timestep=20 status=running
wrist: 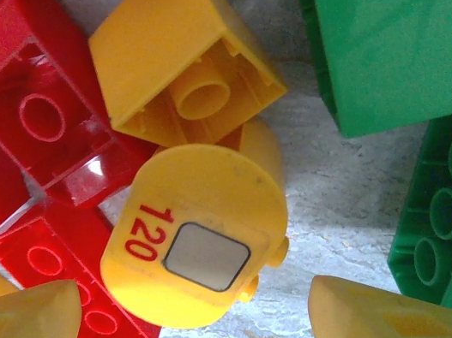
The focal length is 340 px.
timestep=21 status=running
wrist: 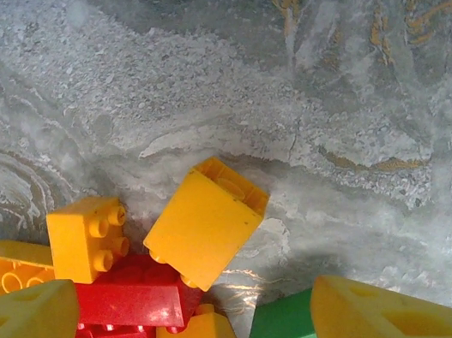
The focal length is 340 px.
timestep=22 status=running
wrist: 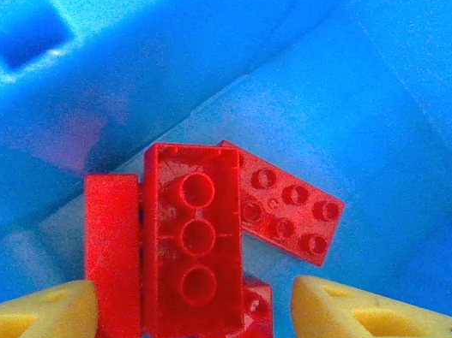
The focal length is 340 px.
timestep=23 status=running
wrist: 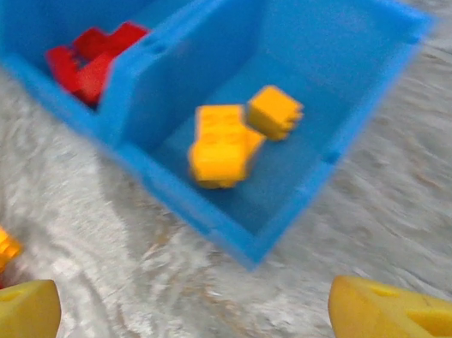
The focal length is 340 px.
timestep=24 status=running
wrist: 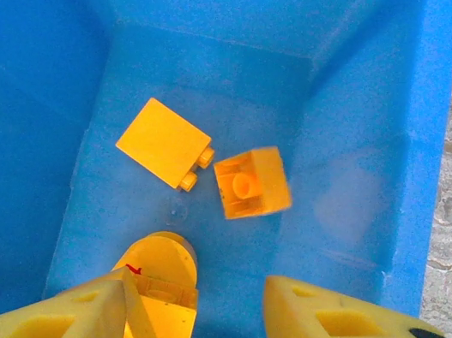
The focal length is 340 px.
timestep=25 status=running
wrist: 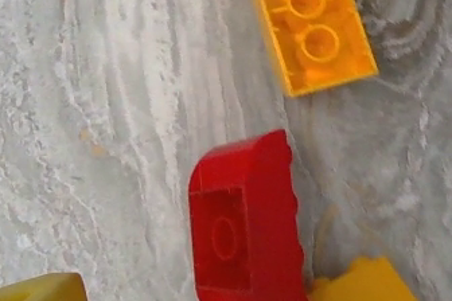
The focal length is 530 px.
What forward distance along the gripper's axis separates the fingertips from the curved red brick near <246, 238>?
6.0 cm forward.
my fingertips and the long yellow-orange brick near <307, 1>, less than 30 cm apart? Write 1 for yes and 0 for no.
1
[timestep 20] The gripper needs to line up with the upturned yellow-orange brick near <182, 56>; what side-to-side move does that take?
Looks like 0.3 cm left.
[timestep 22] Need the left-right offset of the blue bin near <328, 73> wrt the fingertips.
Probably 7.3 cm right.
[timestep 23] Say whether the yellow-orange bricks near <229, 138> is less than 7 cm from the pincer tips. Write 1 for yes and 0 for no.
0
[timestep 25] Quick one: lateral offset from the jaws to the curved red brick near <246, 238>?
Something like 0.8 cm left.
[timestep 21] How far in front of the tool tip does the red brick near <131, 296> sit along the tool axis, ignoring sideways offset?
3.4 cm forward.
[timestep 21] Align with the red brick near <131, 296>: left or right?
Left, no doubt.
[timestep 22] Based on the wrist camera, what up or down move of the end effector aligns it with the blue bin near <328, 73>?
That's 4.1 cm up, gripper frame.
